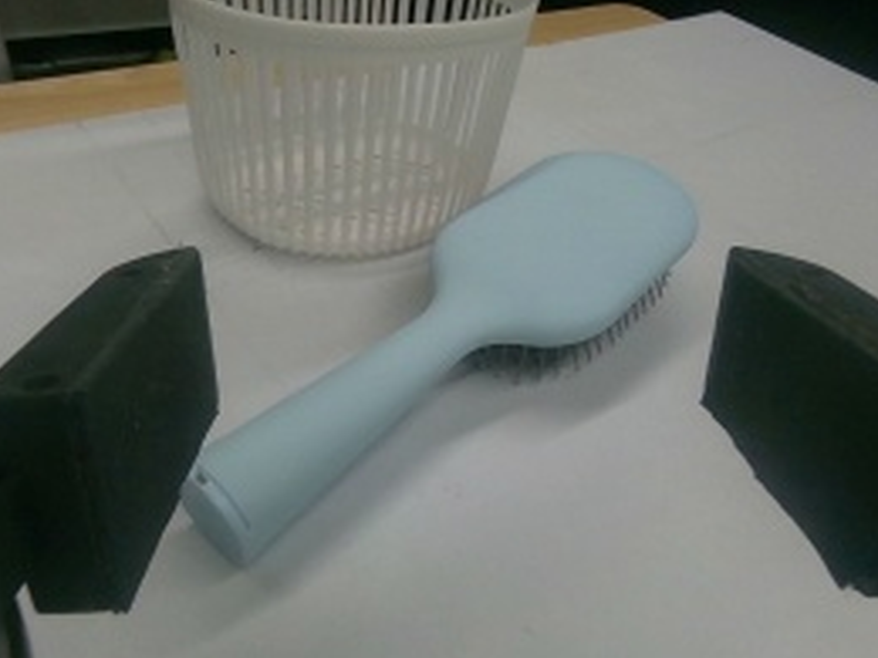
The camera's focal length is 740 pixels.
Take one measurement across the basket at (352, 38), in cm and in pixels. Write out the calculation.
Physical size ≈ 12.0 cm
Edge pixels: (190, 97), (508, 97)
Apparent size = 508 - 190 = 318 px
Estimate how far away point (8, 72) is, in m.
1.42
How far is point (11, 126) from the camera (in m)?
0.38
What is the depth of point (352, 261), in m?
0.30
